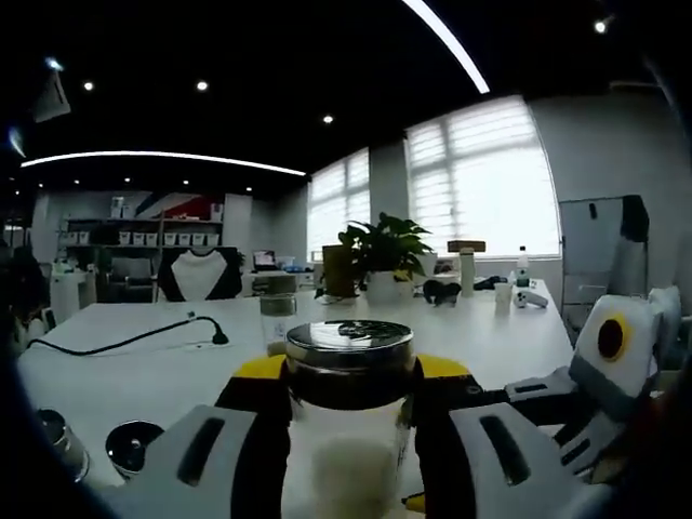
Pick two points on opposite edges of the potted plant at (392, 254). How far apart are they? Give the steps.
Real size ≈ 29.0 cm
Endpoints: (354, 269), (421, 243)
Apparent size = √((421 − 354)² + (269 − 243)²) = 72 px
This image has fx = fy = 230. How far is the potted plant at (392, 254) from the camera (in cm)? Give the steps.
Distance = focal length × real size ÷ apparent size = 230 × 29.0 ÷ 72 = 92.6 cm
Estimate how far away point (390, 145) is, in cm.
282.0
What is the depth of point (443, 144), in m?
2.29
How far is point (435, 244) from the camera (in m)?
2.45
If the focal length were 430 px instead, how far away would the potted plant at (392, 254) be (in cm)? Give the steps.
Distance = focal length × real size ÷ apparent size = 430 × 29.0 ÷ 72 = 173.2 cm
